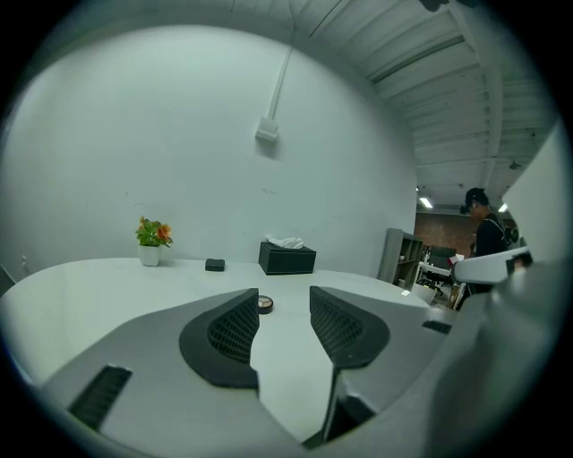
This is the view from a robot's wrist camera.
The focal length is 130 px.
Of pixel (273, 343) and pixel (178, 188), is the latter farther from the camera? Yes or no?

yes

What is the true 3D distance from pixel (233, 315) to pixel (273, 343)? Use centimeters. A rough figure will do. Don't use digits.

eighteen centimetres

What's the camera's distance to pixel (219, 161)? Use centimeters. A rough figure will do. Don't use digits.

forty-six centimetres

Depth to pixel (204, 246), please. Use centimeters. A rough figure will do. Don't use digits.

forty-seven centimetres

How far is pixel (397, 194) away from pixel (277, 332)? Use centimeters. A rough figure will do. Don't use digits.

one hundred forty-two centimetres

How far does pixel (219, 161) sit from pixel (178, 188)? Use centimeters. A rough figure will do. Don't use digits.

eighteen centimetres

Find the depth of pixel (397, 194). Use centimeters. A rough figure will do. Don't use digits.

one hundred four centimetres

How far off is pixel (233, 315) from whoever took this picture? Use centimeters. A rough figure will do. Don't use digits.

eight centimetres

